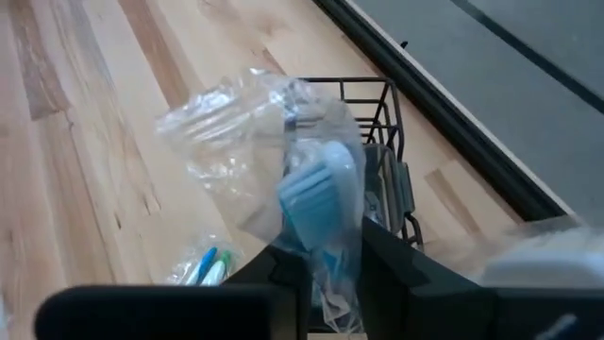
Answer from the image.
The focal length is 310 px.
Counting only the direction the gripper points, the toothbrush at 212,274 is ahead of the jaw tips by 99 millimetres.
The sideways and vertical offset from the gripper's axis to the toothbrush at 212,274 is 81 millimetres to the left and 104 millimetres down.
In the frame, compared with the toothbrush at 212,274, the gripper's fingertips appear higher.
